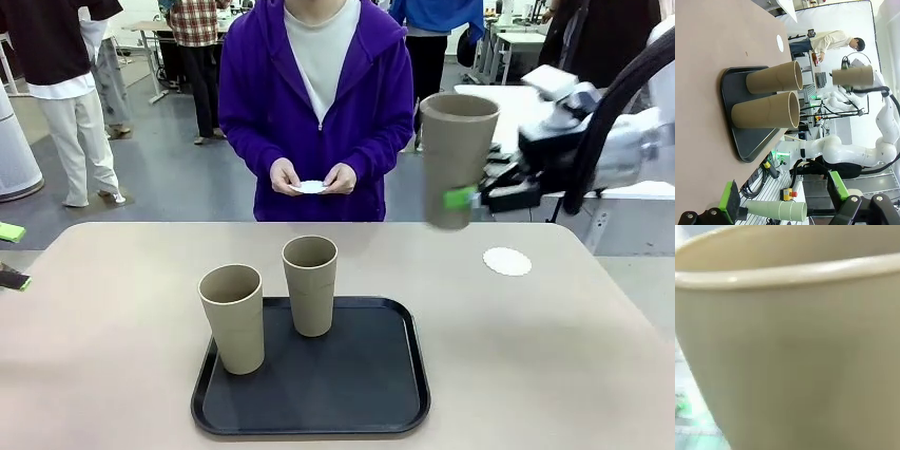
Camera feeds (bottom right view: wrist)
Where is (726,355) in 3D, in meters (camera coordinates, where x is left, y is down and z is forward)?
(0.012, 0.003, 0.063)

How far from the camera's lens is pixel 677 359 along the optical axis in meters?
0.795

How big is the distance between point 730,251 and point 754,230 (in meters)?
0.012

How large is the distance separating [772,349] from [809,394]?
1.1 cm

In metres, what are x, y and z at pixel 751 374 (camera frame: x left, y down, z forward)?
(0.007, 0.007, 0.063)

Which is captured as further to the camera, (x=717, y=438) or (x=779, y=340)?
(x=717, y=438)

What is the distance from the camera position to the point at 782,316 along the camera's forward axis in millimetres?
55

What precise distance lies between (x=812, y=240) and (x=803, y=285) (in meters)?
0.071

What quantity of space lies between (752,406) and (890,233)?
2.87 inches

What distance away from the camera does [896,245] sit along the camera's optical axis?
10.5 centimetres

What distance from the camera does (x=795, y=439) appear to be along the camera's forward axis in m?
0.070

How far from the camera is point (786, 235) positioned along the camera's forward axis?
116 millimetres

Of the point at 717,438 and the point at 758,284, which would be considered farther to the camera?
the point at 717,438

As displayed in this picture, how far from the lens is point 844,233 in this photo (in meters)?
0.114

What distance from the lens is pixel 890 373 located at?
0.194ft

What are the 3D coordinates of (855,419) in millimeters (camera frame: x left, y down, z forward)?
(-13, 16, 64)

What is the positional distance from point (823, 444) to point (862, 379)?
0.061 feet

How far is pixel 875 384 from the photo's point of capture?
6.0 centimetres

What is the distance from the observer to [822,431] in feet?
0.219
